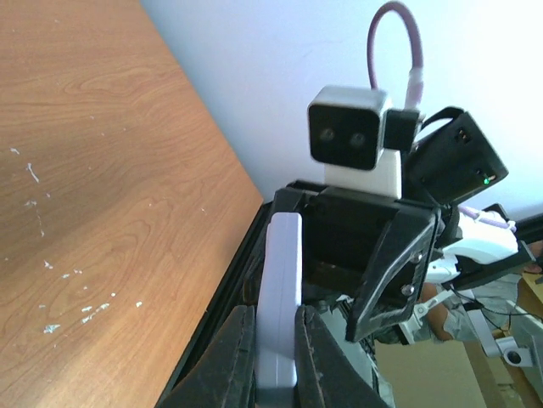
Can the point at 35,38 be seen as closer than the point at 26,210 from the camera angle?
No

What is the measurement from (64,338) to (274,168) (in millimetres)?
550

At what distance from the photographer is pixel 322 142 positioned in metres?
0.196

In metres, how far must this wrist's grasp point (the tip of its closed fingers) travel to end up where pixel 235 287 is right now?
0.427

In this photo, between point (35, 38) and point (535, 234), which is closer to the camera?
point (35, 38)

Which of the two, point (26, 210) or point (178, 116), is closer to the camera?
point (26, 210)

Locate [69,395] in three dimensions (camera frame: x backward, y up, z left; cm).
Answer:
(-26.2, -15.2, 15.9)

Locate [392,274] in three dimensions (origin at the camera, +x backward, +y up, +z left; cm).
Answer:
(-16.3, -3.4, -6.1)

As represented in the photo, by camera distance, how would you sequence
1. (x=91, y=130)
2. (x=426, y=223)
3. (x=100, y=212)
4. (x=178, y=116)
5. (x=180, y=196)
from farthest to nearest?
(x=178, y=116), (x=180, y=196), (x=91, y=130), (x=100, y=212), (x=426, y=223)

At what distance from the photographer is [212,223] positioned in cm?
53.9

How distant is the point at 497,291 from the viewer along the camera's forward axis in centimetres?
79.8

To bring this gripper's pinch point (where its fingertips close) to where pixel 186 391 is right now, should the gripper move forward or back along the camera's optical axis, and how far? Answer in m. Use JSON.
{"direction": "back", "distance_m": 0.042}

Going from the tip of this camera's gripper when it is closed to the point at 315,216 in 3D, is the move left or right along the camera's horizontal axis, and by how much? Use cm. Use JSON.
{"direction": "right", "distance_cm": 2.8}

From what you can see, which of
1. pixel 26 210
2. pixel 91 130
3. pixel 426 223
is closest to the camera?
pixel 426 223

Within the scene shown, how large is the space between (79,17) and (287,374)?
552 mm

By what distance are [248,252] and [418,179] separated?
386mm

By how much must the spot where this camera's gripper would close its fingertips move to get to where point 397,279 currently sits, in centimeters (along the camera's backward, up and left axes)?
(-10.2, -0.9, -7.5)

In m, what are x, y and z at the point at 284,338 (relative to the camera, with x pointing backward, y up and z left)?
(-0.086, -0.035, -0.004)

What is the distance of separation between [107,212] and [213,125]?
0.370m

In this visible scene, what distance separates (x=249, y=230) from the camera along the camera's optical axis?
640mm

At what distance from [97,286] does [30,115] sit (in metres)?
0.185

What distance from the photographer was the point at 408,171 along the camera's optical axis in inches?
10.23

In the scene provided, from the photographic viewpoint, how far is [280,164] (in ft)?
2.459

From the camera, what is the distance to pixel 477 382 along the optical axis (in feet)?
8.725

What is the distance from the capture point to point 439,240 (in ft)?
1.025

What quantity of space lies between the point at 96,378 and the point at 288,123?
566 mm

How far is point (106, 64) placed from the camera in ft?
1.533
